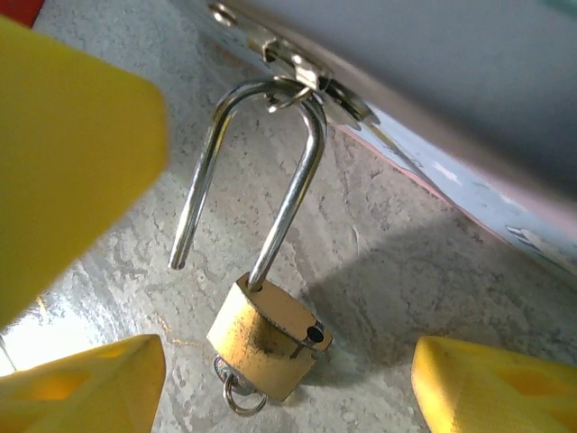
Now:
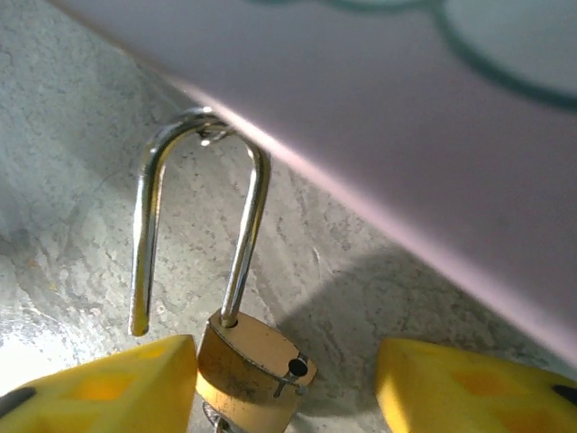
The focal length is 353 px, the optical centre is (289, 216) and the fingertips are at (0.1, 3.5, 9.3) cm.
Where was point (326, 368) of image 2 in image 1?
[357, 343]
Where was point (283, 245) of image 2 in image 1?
[324, 223]
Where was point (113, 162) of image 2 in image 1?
[169, 139]
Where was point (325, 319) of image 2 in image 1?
[359, 295]
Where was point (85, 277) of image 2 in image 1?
[132, 244]
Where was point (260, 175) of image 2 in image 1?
[317, 139]
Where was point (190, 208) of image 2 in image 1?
[237, 184]
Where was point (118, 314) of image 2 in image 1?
[160, 280]
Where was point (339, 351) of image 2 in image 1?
[371, 327]
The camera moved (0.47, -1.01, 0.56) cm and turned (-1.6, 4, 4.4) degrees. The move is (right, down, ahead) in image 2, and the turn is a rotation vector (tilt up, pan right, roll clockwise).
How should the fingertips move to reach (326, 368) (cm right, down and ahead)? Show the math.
In image 1: (357, 343)
Lens distortion: small
Without the rotation = (357, 343) rotated by (1.6, -4, -4.4) degrees = (340, 326)
Parallax in y = 326 − 368 = -42 px
Pixels from centre = 326 − 216 = 110 px
Depth = (focal length × move down − pixels from centre × move ahead) / parallax = (353 × (-1.01) − 110 × 0.56) / (-42) = (-356.53 − 61.6) / (-42) = -418.13 / (-42) = 10.0 cm
Right of the camera = (x − centre x) × depth / focal length = (326 − 289) × 10.0 / 353 = 1.0 cm
Down from the camera = (y − centre y) × depth / focal length = (368 − 216) × 10.0 / 353 = 4.3 cm
Offset = (right, down, depth) − fingertips = (1.0, 4.3, 10.0) − (0.1, 3.5, 9.3) = (0.9, 0.8, 0.7) cm
Would the fingertips close on that exact spot? yes
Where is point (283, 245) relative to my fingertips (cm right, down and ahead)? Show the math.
In image 1: (324, 223)
Lens distortion: small
Without the rotation = (324, 223) rotated by (1.6, -4, -4.4) degrees = (299, 211)
Parallax in y = 211 − 245 = -34 px
Pixels from centre = 211 − 216 = -5 px
Depth = (focal length × move down − pixels from centre × move ahead) / parallax = (353 × (-1.01) − (-5) × 0.56) / (-34) = (-356.53 − (-2.8)) / (-34) = -353.73 / (-34) = 10.4 cm
Right of the camera = (x − centre x) × depth / focal length = (283 − 289) × 10.4 / 353 = -0.2 cm
Down from the camera = (y − centre y) × depth / focal length = (245 − 216) × 10.4 / 353 = 0.9 cm
Offset = (right, down, depth) − fingertips = (-0.2, 0.9, 10.4) − (0.1, 3.5, 9.3) = (-0.3, -2.6, 1.1) cm
Would the fingertips close on that exact spot? no
